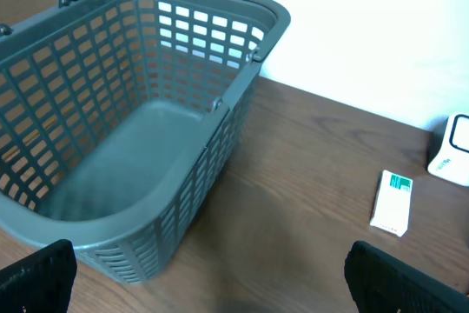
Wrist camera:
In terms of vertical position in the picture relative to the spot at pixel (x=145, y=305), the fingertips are further up.
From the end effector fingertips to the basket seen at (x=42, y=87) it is 41 cm.
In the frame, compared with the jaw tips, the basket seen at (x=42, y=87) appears higher.
